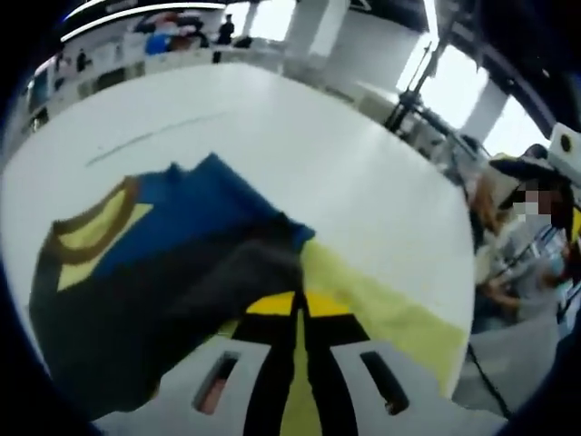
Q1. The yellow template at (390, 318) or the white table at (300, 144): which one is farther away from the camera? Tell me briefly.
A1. The white table, I'd say.

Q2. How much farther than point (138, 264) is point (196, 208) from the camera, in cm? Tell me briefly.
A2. Just about 5.0 cm.

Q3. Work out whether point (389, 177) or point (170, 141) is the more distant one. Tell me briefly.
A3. The farther one is point (389, 177).

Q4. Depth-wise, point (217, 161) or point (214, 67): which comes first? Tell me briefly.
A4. The nearer one is point (217, 161).

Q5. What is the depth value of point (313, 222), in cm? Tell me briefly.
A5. Its depth is about 20.5 cm.

